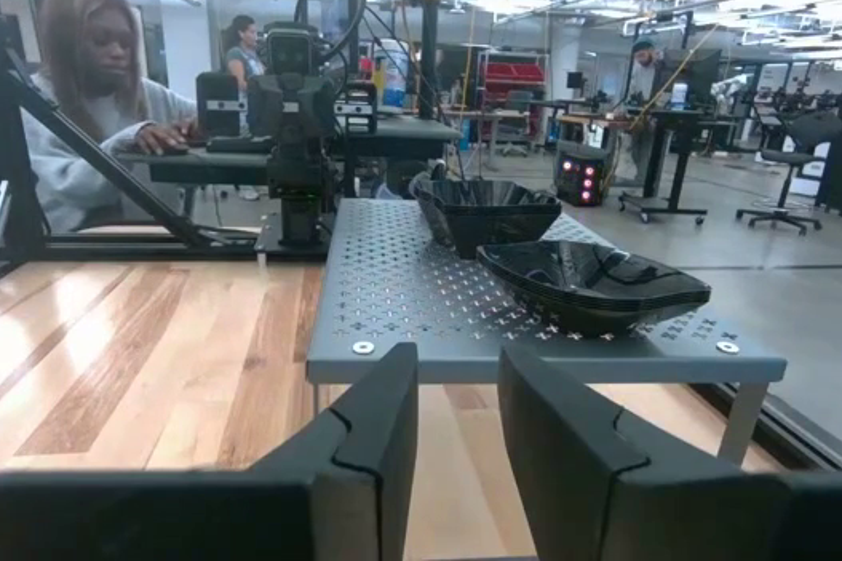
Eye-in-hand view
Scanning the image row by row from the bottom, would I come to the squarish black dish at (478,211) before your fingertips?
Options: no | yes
no
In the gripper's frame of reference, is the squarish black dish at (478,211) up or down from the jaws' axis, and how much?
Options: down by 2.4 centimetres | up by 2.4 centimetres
down by 2.4 centimetres
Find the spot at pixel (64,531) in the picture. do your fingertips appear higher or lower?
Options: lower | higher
higher
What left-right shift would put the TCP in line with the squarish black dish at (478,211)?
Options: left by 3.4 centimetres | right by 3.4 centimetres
right by 3.4 centimetres
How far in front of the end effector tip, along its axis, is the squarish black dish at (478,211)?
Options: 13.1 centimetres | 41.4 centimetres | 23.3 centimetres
23.3 centimetres
